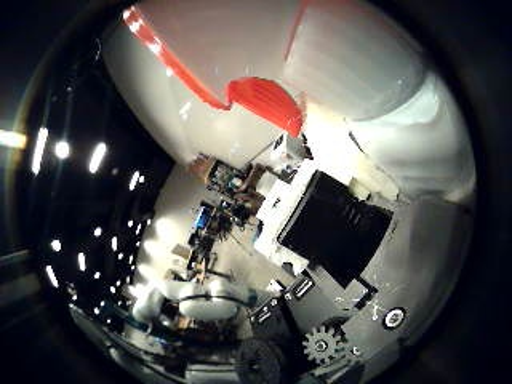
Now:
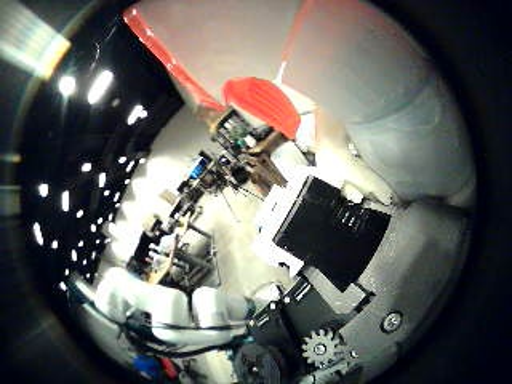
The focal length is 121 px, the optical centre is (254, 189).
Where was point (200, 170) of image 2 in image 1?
[205, 219]
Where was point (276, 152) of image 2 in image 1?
[258, 184]
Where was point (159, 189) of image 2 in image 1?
[171, 246]
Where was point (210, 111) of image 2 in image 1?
[199, 166]
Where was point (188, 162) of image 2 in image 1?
[191, 215]
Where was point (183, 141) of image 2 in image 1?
[183, 197]
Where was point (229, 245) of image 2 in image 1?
[248, 278]
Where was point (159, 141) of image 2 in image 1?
[160, 202]
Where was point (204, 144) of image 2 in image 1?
[202, 195]
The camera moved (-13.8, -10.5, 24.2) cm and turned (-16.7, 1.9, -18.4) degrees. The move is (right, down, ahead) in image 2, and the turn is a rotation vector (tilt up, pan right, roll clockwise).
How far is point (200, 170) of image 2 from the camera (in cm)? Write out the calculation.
In image 1: (205, 219)
Lens distortion: small
Corrected for the turn = (205, 219) rotated by (16.7, -1.9, 18.4) degrees = (199, 166)
Shift in y = 166 - 170 = -4 px, too small to triangulate
Depth by eye: about 457.6 cm
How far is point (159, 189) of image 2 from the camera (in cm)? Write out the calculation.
In image 1: (171, 246)
Lens distortion: too large to triangulate
Depth by eye: about 493.0 cm
